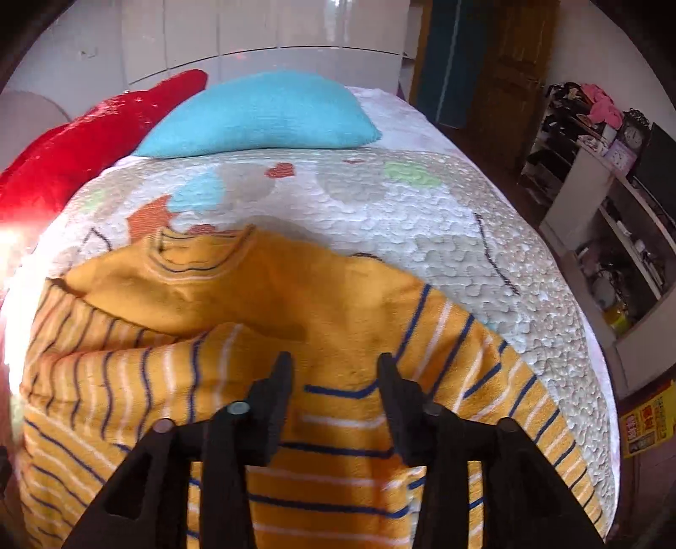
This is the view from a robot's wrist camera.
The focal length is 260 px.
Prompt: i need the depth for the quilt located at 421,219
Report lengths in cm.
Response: 28.6 centimeters

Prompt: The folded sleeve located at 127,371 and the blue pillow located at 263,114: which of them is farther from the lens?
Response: The blue pillow

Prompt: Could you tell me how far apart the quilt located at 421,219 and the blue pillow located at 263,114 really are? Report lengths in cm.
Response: 29.2 centimeters

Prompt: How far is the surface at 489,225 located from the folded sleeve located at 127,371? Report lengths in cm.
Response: 40.4 centimeters

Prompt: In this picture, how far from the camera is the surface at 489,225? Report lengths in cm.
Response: 28.3 centimeters

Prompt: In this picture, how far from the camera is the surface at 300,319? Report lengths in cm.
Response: 19.6 centimeters

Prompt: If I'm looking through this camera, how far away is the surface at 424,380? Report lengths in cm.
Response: 16.6 centimeters

